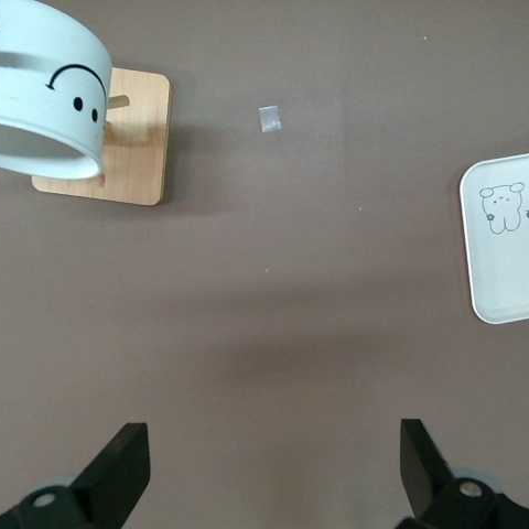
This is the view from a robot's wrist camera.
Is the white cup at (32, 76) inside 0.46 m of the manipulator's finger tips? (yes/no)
yes
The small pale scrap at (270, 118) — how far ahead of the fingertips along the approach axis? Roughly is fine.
About 0.39 m, forward only.
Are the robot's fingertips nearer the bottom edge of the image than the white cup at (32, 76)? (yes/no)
Yes.
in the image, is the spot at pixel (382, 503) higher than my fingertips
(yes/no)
No.
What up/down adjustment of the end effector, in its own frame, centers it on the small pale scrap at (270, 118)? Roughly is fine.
Go 0.22 m up.
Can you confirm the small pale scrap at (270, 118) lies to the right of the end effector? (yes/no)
no
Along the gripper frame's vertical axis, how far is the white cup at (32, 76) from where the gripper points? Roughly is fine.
Go 0.17 m up.
